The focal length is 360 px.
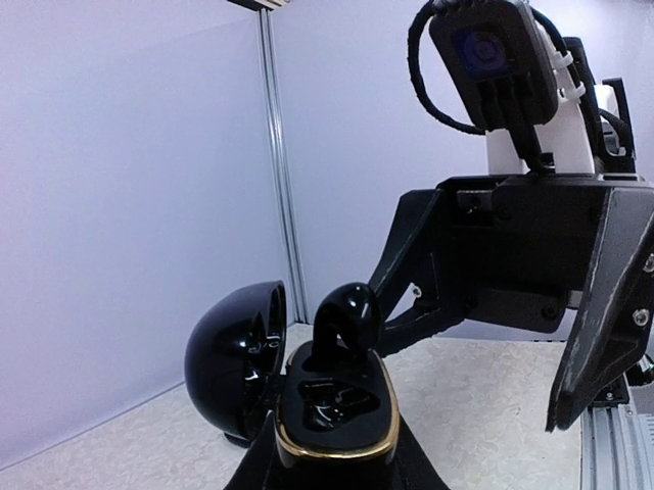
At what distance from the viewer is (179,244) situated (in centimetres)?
72.9

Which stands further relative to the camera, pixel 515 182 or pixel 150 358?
pixel 150 358

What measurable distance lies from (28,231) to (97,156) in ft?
0.636

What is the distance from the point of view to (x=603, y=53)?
1.681 feet

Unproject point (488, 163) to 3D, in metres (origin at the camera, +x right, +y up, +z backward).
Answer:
(0.076, 0.039, -0.156)

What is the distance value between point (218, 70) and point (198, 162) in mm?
256

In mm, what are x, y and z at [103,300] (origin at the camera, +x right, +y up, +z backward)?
(-417, -102, -577)

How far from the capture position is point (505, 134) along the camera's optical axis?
139mm

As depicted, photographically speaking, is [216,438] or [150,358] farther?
[150,358]

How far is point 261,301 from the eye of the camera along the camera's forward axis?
87 mm

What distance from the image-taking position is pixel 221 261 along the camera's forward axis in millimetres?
826

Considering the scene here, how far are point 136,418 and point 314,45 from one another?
0.964m

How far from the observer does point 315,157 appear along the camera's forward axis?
0.940m

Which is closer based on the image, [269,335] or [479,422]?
[269,335]

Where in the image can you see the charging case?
[336,442]

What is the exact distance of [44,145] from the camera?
47.7 cm

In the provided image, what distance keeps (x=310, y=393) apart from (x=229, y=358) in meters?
0.021

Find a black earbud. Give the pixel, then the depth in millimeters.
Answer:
(347, 309), 86 millimeters

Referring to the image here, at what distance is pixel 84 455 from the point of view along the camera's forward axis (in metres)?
0.409
